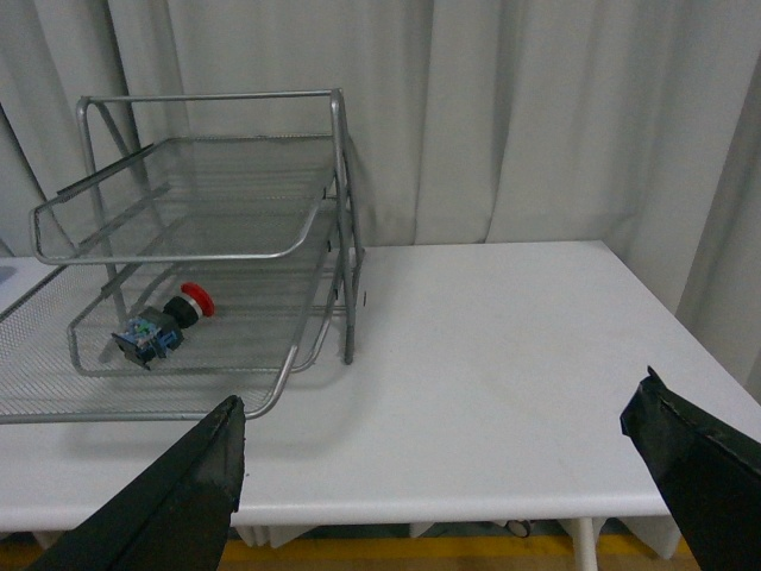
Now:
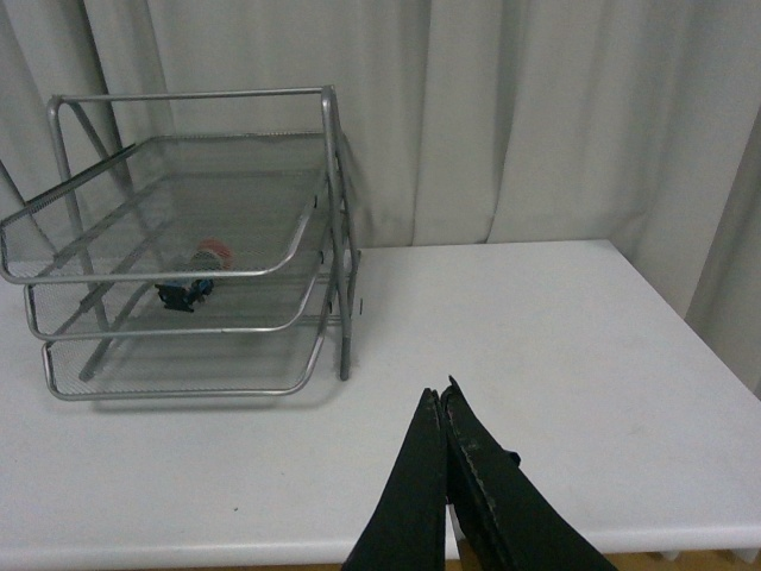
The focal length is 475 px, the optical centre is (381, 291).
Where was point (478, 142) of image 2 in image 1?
[477, 144]
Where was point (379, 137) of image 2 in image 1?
[383, 139]
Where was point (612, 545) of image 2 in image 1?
[596, 509]
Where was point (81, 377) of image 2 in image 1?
[101, 359]
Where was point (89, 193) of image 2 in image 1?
[112, 187]
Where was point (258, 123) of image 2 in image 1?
[269, 125]
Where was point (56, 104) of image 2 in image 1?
[84, 104]
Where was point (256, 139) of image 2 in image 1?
[267, 140]
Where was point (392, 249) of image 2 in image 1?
[395, 247]
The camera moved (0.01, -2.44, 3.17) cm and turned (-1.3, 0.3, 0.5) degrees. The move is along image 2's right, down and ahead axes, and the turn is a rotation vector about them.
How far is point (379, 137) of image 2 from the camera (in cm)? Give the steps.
In image 1: (383, 139)
Lens distortion: small
Corrected for the turn = (383, 139) rotated by (1.3, -0.3, -0.5) degrees = (379, 127)
Parallax in y = 127 - 137 = -10 px
Pixels from centre = 127 - 291 = -164 px
Depth = (focal length * move down - pixels from centre * move ahead) / parallax = (475 * (-2.44) - (-164) * 3.17) / (-10) = (-1159 - (-519.88)) / (-10) = -639.12 / (-10) = 63.9 cm
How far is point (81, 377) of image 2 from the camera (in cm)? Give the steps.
In image 1: (101, 359)
Lens distortion: small
Corrected for the turn = (101, 359) rotated by (1.3, -0.3, -0.5) degrees = (99, 351)
Parallax in y = 351 - 377 = -26 px
Pixels from centre = 351 - 291 = 60 px
Depth = (focal length * move down - pixels from centre * move ahead) / parallax = (475 * (-2.44) - 60 * 3.17) / (-26) = (-1159 - 190.2) / (-26) = -1349.2 / (-26) = 51.9 cm
